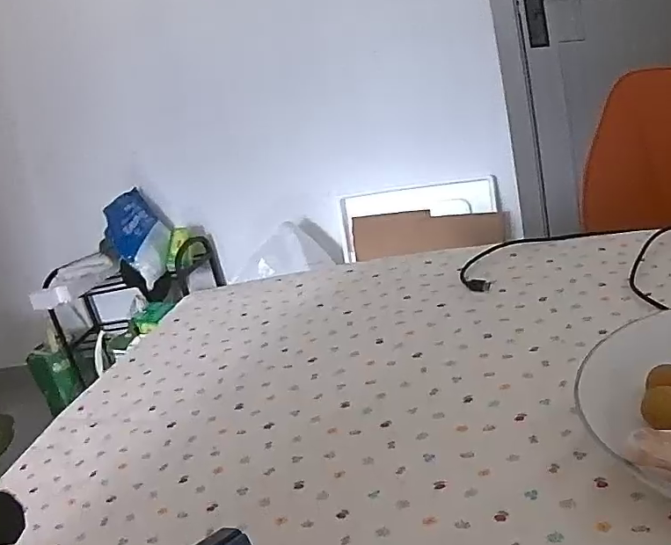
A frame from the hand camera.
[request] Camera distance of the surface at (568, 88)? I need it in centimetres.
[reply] 166.5cm, roughly.
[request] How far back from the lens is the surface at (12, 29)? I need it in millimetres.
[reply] The surface at (12, 29) sits about 2070mm away.
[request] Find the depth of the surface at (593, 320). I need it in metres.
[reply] I'd say 0.475m.
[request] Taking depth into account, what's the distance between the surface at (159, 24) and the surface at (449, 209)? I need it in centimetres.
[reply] 108.9cm or so.
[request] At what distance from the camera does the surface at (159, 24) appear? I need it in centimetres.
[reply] 193.5cm or so.
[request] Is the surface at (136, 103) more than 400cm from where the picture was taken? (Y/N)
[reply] N
